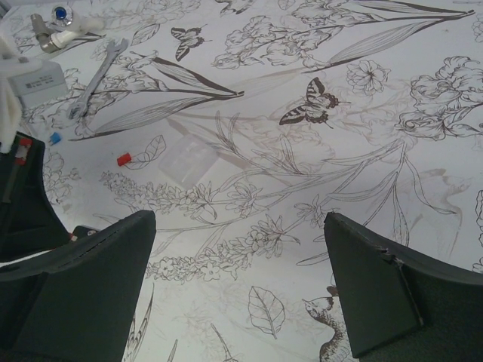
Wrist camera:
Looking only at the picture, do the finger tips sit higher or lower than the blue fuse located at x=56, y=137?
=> The finger tips are lower in the picture.
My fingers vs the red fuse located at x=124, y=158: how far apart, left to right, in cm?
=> The lateral move that lines the hand up with the red fuse located at x=124, y=158 is 15.7 centimetres to the left.
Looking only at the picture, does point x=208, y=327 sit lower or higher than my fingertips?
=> In the picture, point x=208, y=327 appears lower than the fingertips.
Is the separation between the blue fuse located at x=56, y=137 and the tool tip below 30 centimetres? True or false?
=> false
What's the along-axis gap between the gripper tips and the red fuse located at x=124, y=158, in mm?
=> The forward offset of the red fuse located at x=124, y=158 from the gripper's fingertips along the tool axis is 201 millimetres.
